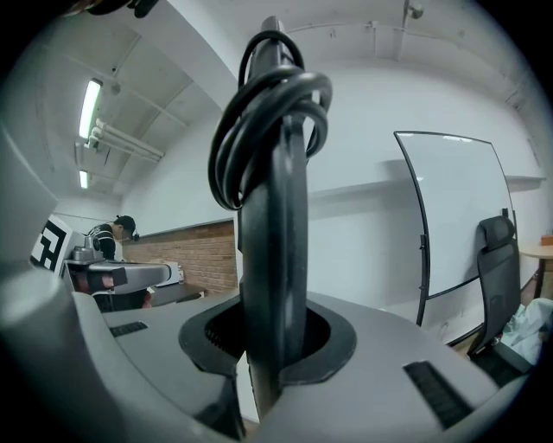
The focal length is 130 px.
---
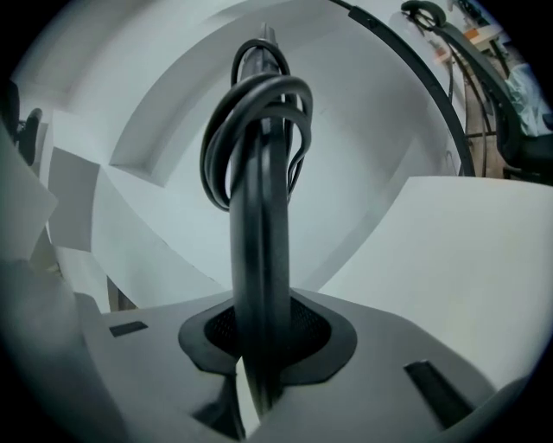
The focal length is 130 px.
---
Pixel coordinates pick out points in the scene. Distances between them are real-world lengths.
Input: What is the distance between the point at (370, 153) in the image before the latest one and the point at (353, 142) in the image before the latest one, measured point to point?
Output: The direct distance between the point at (370, 153) in the image before the latest one and the point at (353, 142) in the image before the latest one works out to 13 centimeters.
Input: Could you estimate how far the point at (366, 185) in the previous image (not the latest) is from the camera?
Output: From the look of it, the point at (366, 185) in the previous image (not the latest) is 72 centimeters from the camera.
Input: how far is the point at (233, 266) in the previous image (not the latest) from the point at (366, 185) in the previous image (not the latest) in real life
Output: Straight-line distance, the point at (366, 185) in the previous image (not the latest) to the point at (233, 266) in the previous image (not the latest): 126 centimeters.
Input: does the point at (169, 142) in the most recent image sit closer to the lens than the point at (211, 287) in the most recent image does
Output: no
